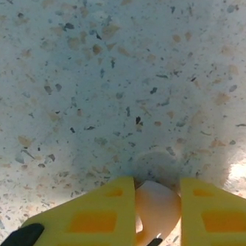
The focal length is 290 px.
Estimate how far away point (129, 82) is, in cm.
8.5
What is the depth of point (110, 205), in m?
0.072
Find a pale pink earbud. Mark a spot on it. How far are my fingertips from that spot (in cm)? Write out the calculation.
Where the fingertips would meet: at (158, 193), depth: about 9.3 cm
Pale pink earbud: at (157, 210), depth: about 8.3 cm
Forward = object depth - fingertip depth = 8.3 - 9.3 = -1.0 cm
Right of the fingertips: about 0.0 cm
Down from the fingertips: about 0.1 cm
Total distance = sqrt(forward^2 + right^2 + down^2) = sqrt((-1.0)^2 + 0.0^2 + 0.1^2) = 1.0 cm
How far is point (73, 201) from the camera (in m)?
0.074
